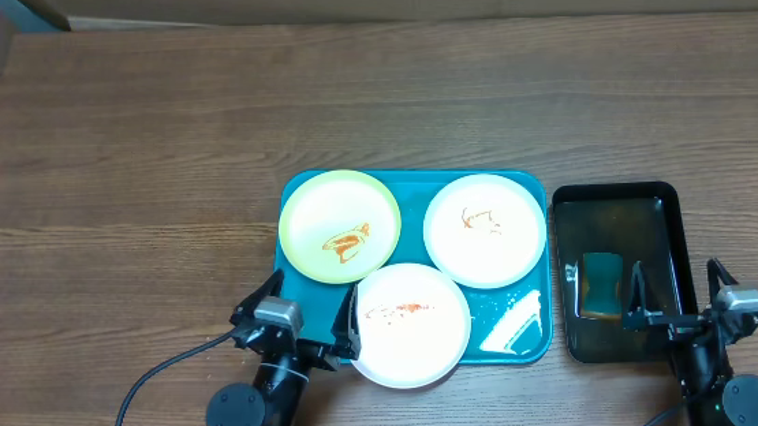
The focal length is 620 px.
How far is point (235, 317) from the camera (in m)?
0.713
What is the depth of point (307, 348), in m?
0.691
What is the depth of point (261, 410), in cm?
59.6
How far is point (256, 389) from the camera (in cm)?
60.4
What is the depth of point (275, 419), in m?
0.631
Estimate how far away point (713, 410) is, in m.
0.610
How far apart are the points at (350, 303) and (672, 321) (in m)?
0.362
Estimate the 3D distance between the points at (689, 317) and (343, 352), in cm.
39.0
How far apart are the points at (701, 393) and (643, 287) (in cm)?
12.8
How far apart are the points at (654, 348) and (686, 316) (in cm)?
5.5
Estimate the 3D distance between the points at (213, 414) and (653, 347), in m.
0.472
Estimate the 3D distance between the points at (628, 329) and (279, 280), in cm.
42.2
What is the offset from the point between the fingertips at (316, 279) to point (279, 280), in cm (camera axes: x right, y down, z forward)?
-4.8, 0.3, 1.1
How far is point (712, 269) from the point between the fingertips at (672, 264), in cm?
4.9
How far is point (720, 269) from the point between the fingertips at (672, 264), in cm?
5.3
